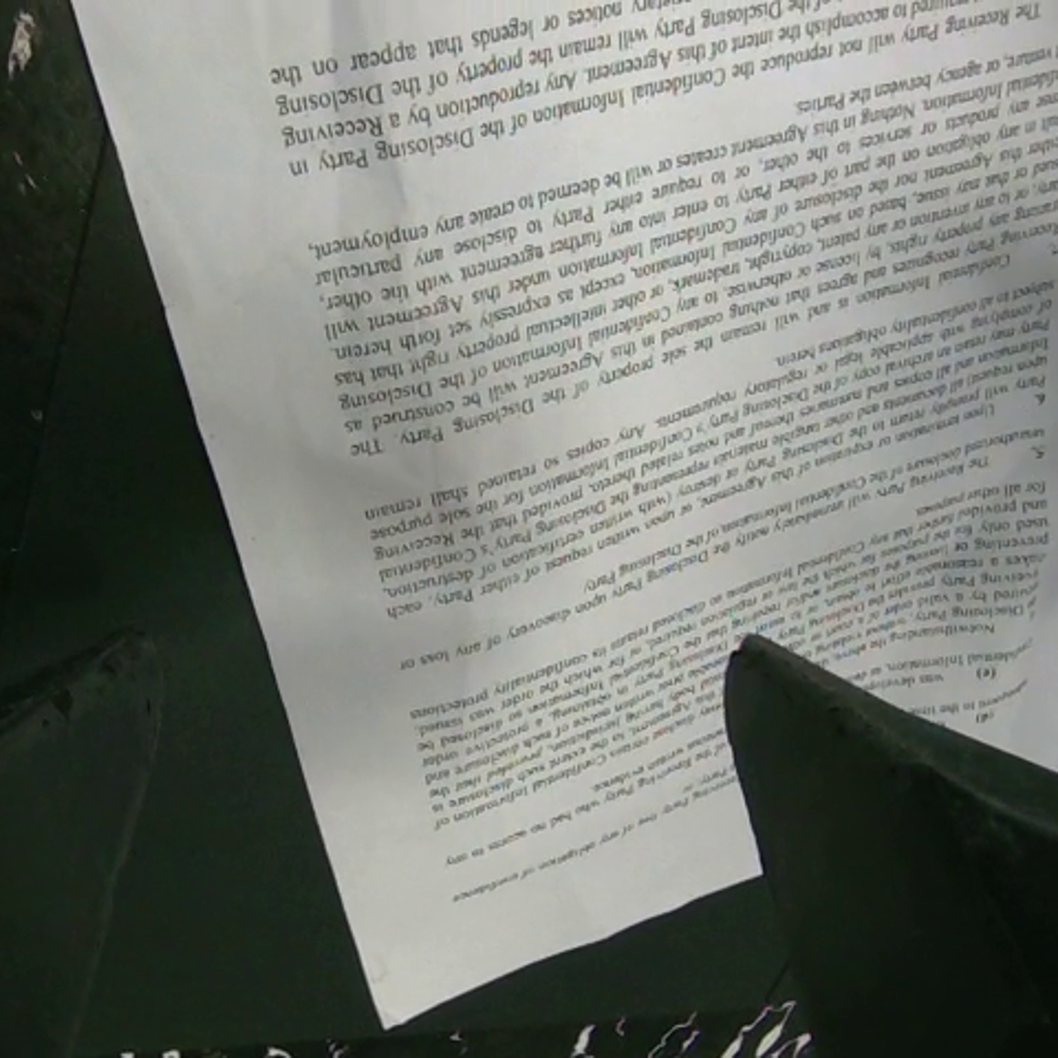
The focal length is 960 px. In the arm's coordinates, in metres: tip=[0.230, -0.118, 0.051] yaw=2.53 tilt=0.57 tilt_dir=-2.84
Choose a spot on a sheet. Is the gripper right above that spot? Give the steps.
Sheet: pixel (662, 285)
Going straight down, the gripper lands at: (372, 558)
Error right in the image ≈ 0.056 m
Error up in the image ≈ 0.047 m
Image right, in the arm's axes = (cos(yaw), sin(yaw)) = (cos(2.53), sin(2.53)) = (-0.819, 0.574)
Image up, in the arm's axes = (-sin(yaw), cos(yaw)) = (-0.574, -0.819)
Move = error right * image right + error up * image up = 0.056 * (-0.819, 0.574) + 0.047 * (-0.574, -0.819) = (-0.073, -0.006) m
Target = tip + move = (0.230, -0.118) + (-0.073, -0.006) = (0.157, -0.124) m
Length of the move = sqrt((-0.073)^2 + (-0.006)^2) = 0.073 m
Lined up (within 0.02 m)? 0.073 >= 0.02, so no
